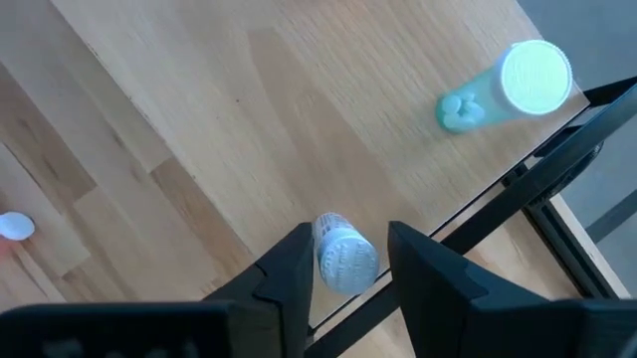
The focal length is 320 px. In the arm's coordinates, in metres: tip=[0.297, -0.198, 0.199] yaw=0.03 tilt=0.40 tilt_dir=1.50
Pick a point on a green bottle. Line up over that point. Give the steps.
Green bottle: pixel (508, 90)
Going straight down, the gripper lands at: (356, 234)
Gap right in the image ≈ 0.053 m
Gap up in the image ≈ 0.049 m
Image right, in the arm's axes = (cos(yaw), sin(yaw)) = (cos(0.03), sin(0.03)) = (1.000, 0.030)
Image up, in the arm's axes = (-sin(yaw), cos(yaw)) = (-0.030, 1.000)
Move = gap right * image right + gap up * image up = 0.053 * (1.000, 0.030) + 0.049 * (-0.030, 1.000) = (0.052, 0.051) m
New position = tip + move = (0.297, -0.198) + (0.052, 0.051) = (0.349, -0.147) m
Distance to move = sqrt(0.052^2 + 0.051^2) = 0.073 m
Lined up before the move (within 0.02 m)? 0.073 >= 0.02, so no
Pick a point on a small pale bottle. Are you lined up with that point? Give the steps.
Small pale bottle: pixel (347, 268)
Going straight down, the gripper lands at: (356, 234)
Gap right in the image ≈ -0.004 m
Gap up in the image ≈ -0.008 m
Image right, in the arm's axes = (cos(yaw), sin(yaw)) = (cos(0.03), sin(0.03)) = (1.000, 0.030)
Image up, in the arm's axes = (-sin(yaw), cos(yaw)) = (-0.030, 1.000)
Move = gap right * image right + gap up * image up = -0.004 * (1.000, 0.030) + (-0.008) * (-0.030, 1.000) = (-0.004, -0.008) m
New position = tip + move = (0.297, -0.198) + (-0.004, -0.008) = (0.293, -0.206) m
Distance to move = sqrt((-0.004)^2 + (-0.008)^2) = 0.009 m
Lined up (within 0.02 m)? 0.009 < 0.02, so yes
